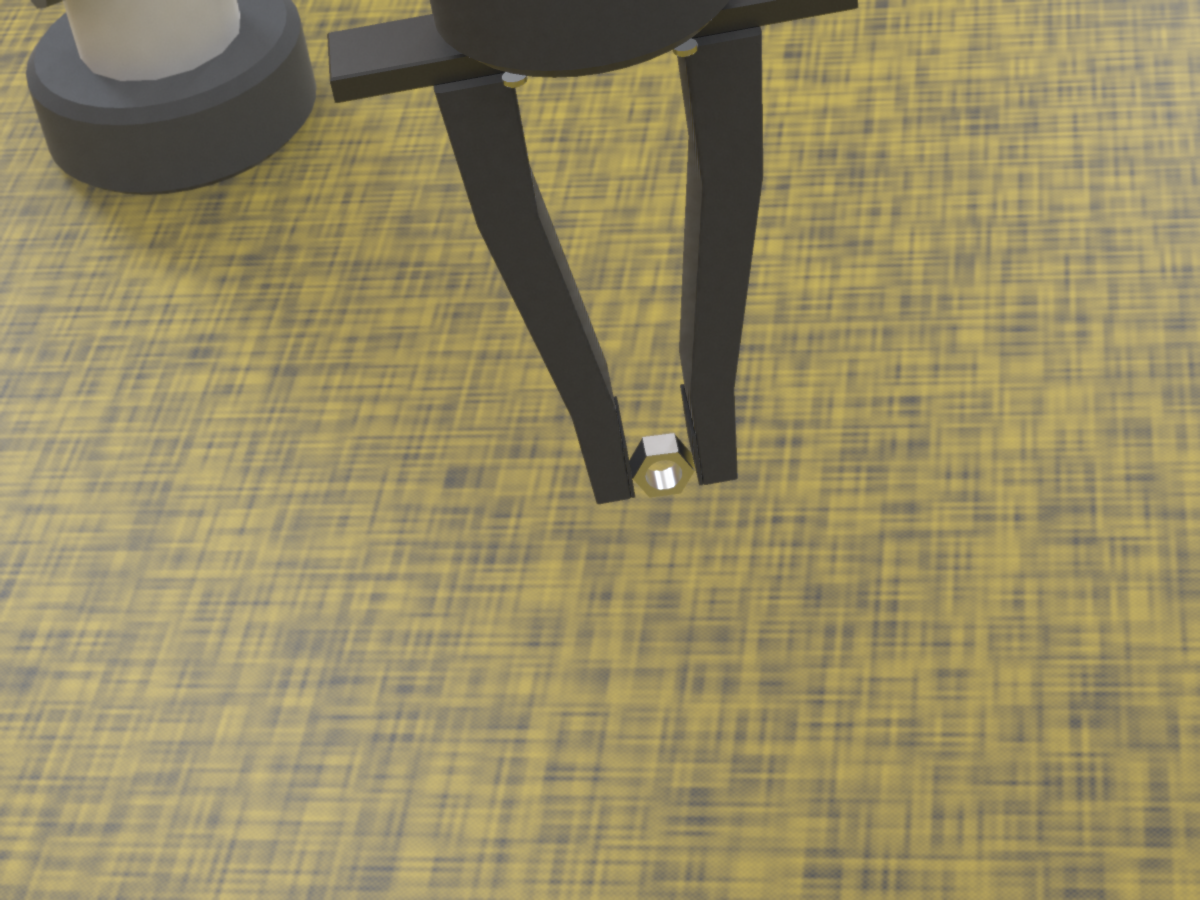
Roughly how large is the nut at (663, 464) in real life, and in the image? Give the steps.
Physical span ≈ 1.4 cm
Opposite edges: (631, 469), (692, 461)
Apparent span = √((692 − 631)² + (469 − 461)²) = 62 px
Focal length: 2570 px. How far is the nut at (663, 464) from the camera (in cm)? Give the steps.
Depth = focal length × physical span / apparent span = 2570 × 1.4 / 62 = 58.0 cm
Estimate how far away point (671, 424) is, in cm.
73.9
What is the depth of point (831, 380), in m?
0.74
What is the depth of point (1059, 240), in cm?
78.0
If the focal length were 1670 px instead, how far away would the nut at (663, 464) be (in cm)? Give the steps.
Depth = focal length × physical span / apparent span = 1670 × 1.4 / 62 = 37.7 cm
